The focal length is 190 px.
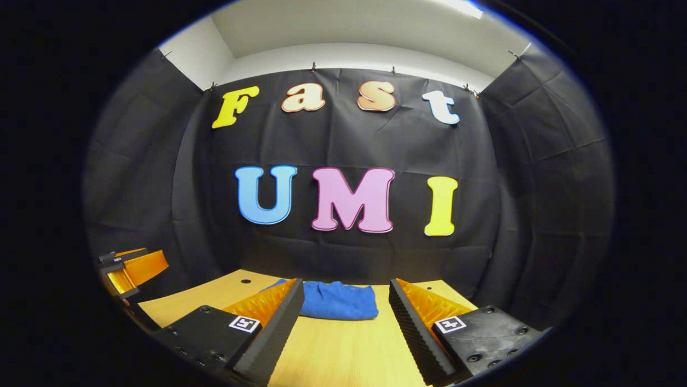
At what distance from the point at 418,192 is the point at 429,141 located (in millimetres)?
306

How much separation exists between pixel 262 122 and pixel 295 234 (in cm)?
65.6

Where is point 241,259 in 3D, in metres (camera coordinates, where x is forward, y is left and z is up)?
(0.788, 0.549, -0.392)

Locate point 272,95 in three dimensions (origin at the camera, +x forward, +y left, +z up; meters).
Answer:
(0.804, 0.394, 0.622)

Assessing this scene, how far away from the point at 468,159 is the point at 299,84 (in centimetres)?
103.2

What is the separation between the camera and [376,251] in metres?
0.757

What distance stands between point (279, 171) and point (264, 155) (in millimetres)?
124

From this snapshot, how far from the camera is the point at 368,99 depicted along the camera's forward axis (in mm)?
829

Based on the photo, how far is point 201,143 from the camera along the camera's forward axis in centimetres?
76.0

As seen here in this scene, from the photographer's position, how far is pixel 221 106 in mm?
792

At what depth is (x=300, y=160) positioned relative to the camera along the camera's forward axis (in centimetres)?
79.6

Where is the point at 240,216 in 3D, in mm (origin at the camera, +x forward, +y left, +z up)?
(780, 510, -124)

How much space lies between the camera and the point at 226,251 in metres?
0.789

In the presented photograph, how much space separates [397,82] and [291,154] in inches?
30.94

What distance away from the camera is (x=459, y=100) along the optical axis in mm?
831

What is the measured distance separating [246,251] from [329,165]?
651 mm

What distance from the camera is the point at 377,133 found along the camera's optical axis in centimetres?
79.8

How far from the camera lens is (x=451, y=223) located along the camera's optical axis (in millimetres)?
748
